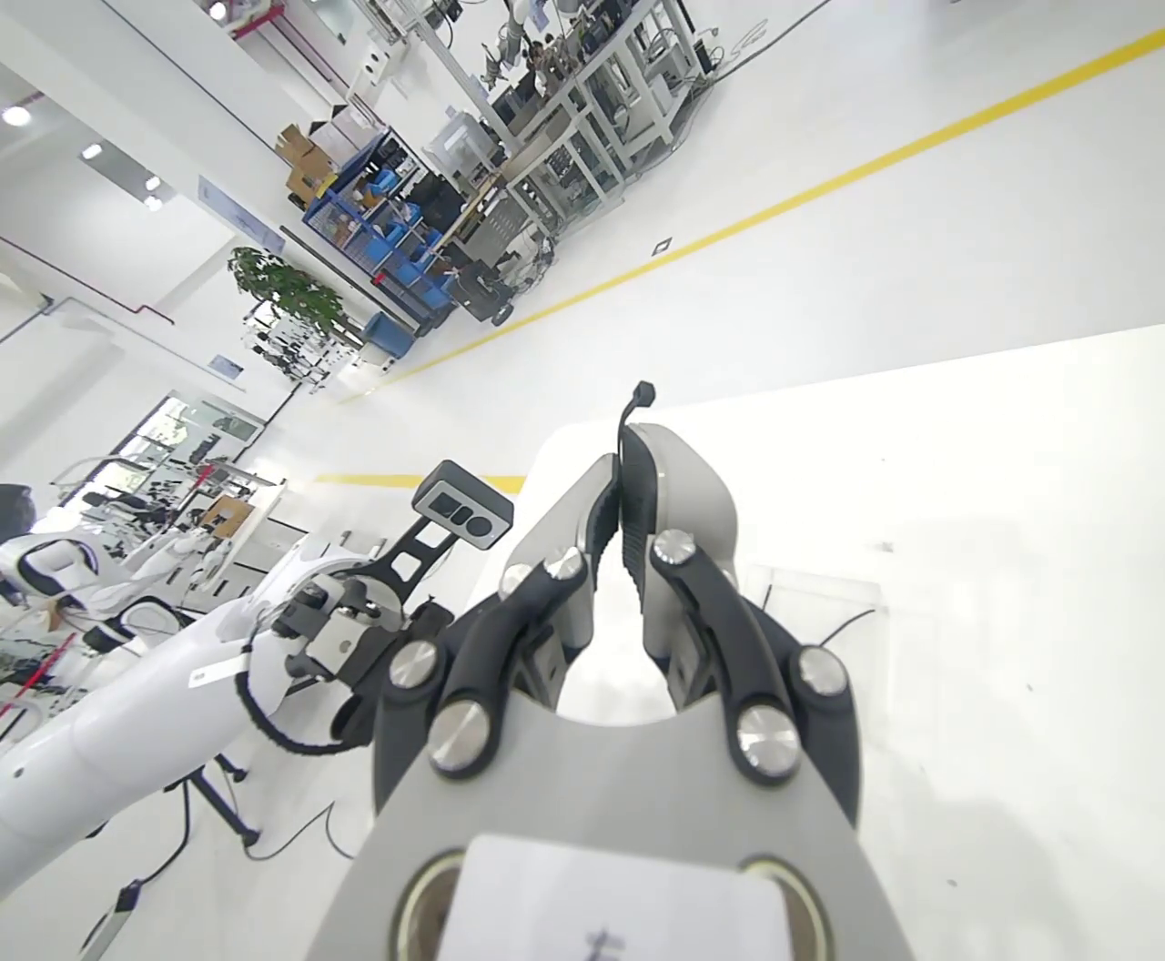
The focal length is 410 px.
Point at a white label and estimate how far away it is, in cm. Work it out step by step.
Location: (626, 895)
Opposite edges: (453, 898), (784, 898)
Size in the image = 784 - 453 = 331 px
Real size ~ 3.6 cm
Distance from the camera = focal length * real size / size in the image = 410 * 3.6 / 331 = 4.5 cm
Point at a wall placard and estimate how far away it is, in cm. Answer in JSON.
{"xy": [238, 215], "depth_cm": 408.1}
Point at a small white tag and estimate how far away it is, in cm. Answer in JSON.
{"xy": [212, 673], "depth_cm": 25.5}
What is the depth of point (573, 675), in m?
0.421
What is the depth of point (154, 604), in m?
2.025
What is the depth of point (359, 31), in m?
4.261
